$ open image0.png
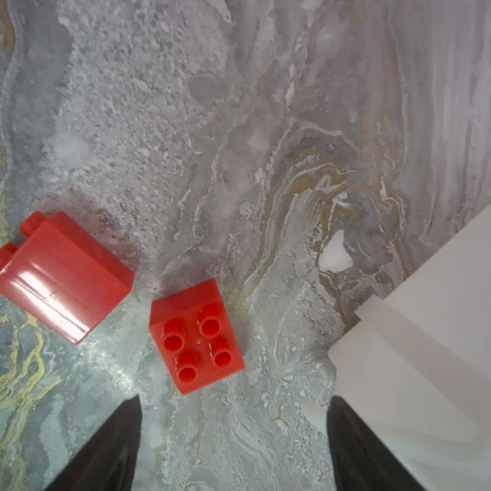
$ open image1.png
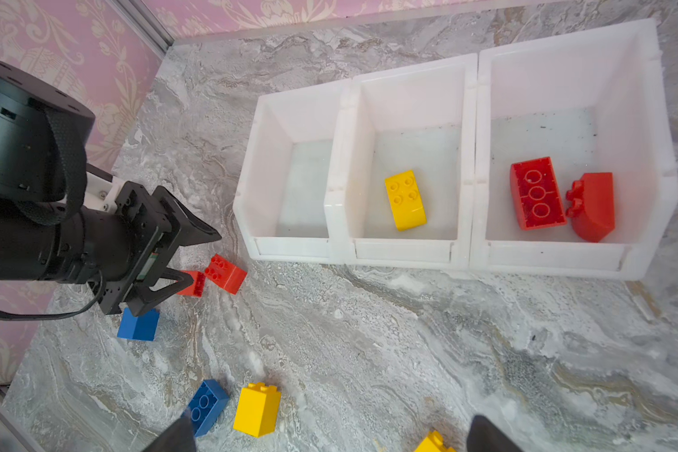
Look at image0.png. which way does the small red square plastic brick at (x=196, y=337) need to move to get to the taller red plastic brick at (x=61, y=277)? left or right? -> left
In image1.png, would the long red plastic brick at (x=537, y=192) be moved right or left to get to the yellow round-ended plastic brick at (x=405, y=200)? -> left
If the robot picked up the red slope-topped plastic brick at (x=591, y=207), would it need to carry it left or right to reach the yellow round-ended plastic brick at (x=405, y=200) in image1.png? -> left
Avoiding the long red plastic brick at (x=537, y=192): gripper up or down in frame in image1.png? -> down
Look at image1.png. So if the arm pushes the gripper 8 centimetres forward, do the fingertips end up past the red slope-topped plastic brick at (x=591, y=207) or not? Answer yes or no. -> no
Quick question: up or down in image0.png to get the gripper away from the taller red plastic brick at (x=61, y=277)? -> down
